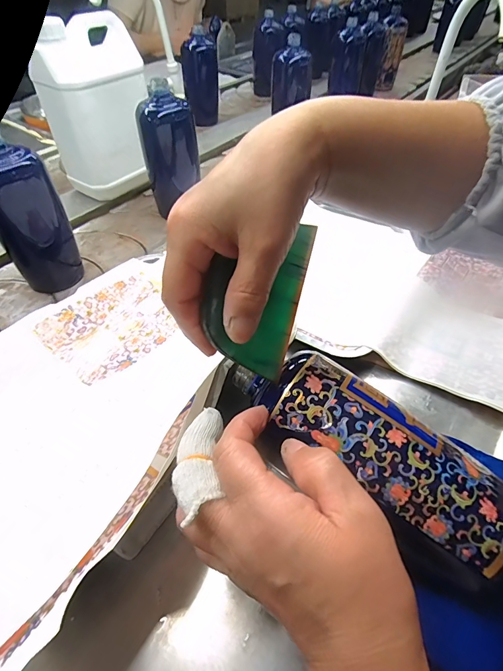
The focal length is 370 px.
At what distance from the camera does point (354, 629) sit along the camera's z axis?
0.145 metres

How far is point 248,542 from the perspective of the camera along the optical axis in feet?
0.539

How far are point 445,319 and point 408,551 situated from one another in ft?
1.051

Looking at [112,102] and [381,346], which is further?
[112,102]

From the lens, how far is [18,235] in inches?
18.09

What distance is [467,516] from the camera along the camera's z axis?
19.8 cm

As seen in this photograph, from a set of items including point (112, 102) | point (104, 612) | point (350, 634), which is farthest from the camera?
point (112, 102)

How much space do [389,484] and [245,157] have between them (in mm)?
190

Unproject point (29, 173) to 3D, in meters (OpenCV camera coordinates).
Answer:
(-0.250, -0.183, 0.424)

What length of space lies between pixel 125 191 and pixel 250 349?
1.804 feet

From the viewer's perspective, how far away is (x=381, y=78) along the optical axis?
43.88 inches

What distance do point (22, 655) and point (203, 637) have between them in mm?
122

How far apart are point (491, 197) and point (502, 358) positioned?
25.8cm

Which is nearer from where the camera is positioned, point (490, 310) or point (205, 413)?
point (205, 413)

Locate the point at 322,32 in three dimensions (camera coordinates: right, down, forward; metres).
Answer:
(0.232, -0.980, 1.208)

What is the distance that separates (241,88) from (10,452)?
1238 mm

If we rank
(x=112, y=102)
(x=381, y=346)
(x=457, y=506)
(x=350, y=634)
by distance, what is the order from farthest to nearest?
(x=112, y=102) > (x=381, y=346) > (x=457, y=506) > (x=350, y=634)

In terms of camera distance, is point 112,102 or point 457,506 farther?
point 112,102

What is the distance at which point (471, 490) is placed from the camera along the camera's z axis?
0.668 ft

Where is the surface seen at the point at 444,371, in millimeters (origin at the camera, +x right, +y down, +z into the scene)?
(210, 40, 399)

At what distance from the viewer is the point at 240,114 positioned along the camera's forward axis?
100.7cm

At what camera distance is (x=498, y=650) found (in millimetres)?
200

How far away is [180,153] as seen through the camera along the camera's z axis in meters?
0.585
